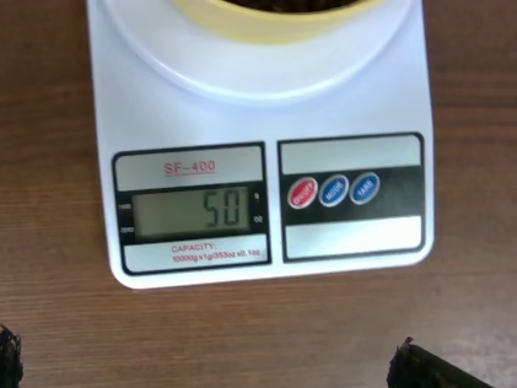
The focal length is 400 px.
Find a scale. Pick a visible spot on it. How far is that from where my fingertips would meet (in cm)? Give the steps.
Where the fingertips would meet: pixel (207, 363), depth ≈ 9.5 cm
Scale: pixel (102, 123), depth ≈ 17.5 cm
Forward = object depth − fingertip depth = 17.5 − 9.5 = 8.0 cm
Right of the fingertips ≈ -4.7 cm
Down from the fingertips ≈ -7.7 cm
Distance = √(forward² + right² + down²) = √(8.0² + (-4.7)² + (-7.7)²) = 12.1 cm
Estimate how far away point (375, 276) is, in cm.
20.2
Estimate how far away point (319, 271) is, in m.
0.188
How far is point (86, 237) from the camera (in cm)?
19.7
